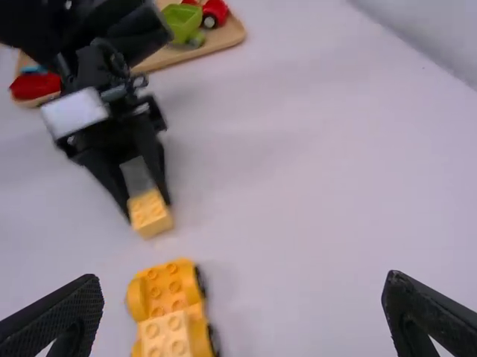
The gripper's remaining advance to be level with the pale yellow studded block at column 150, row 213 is 16.2 centimeters.
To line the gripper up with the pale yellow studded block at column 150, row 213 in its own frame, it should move 8.5 centimeters left and 7.3 centimeters down.
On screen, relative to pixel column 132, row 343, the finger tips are higher.
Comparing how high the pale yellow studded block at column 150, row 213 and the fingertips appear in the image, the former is higher.
